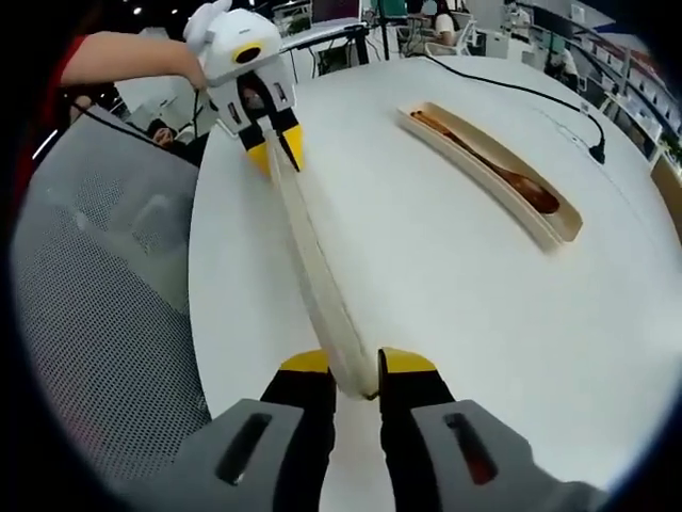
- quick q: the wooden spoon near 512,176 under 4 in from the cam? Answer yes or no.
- No
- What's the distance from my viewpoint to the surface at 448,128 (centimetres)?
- 22.1 cm
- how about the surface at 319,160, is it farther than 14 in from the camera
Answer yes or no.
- No
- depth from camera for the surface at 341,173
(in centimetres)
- 21.9 cm
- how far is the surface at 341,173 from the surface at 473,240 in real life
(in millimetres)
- 141 mm
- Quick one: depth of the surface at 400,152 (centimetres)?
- 22.3 cm
